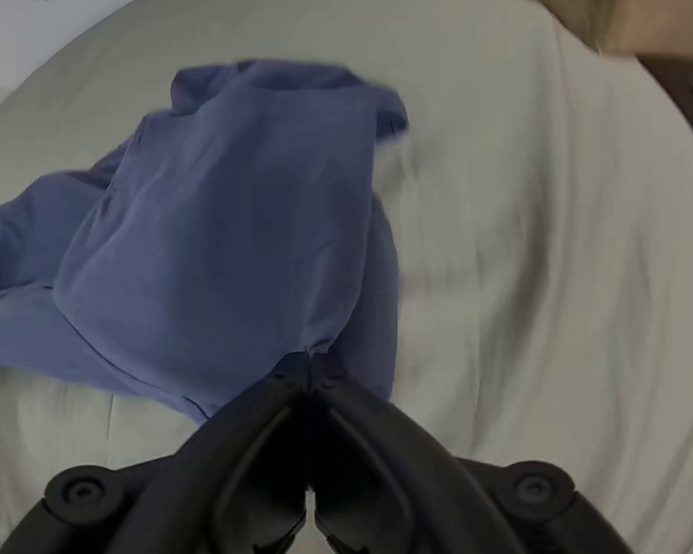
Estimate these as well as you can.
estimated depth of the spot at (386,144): 19.5 centimeters.
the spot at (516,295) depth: 15.7 centimeters.
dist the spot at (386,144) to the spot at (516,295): 12.0 centimeters.
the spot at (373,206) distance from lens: 18.0 centimeters.
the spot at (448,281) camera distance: 16.6 centimeters.
